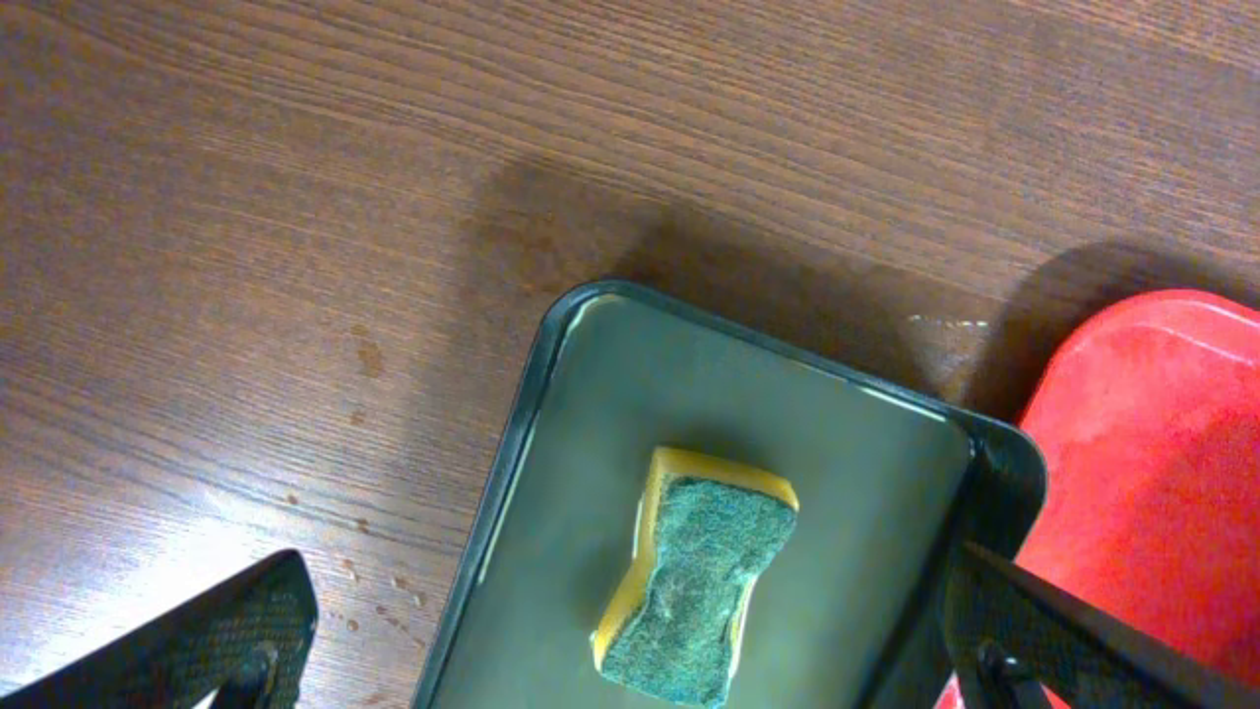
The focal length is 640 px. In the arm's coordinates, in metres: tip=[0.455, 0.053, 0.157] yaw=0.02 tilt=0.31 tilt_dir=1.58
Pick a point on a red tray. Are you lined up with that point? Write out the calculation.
Red tray: at (1138, 422)
Spot straight below the gripper: (628, 379)
Error right in the picture ≈ 0.211 m
Error up in the picture ≈ -0.016 m
Picture right, in the arm's axes = (cos(yaw), sin(yaw)) = (cos(0.02), sin(0.02)) = (1.000, 0.020)
Picture up, in the arm's axes = (-sin(yaw), cos(yaw)) = (-0.020, 1.000)
Move = error right × picture right + error up × picture up = 0.211 × (1.000, 0.020) + (-0.016) × (-0.020, 1.000) = (0.211, -0.012) m
Goal = tip + move = (0.455, 0.053) + (0.211, -0.012) = (0.666, 0.041) m
Length of the move = √(0.211² + (-0.012)²) = 0.211 m
Lined up (within 0.02 m)? 0.211 ≥ 0.02, so no
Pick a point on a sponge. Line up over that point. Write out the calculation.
Sponge: at (719, 509)
Spot straight below the gripper: (628, 379)
Error right in the picture ≈ 0.033 m
Error up in the picture ≈ -0.042 m
Picture right, in the arm's axes = (cos(yaw), sin(yaw)) = (cos(0.02), sin(0.02)) = (1.000, 0.020)
Picture up, in the arm's axes = (-sin(yaw), cos(yaw)) = (-0.020, 1.000)
Move = error right × picture right + error up × picture up = 0.033 × (1.000, 0.020) + (-0.042) × (-0.020, 1.000) = (0.034, -0.041) m
Goal = tip + move = (0.455, 0.053) + (0.034, -0.041) = (0.489, 0.012) m
Length of the move = √(0.034² + (-0.041)²) = 0.053 m
Lined up to begin with (within 0.02 m)? 0.053 ≥ 0.02, so no
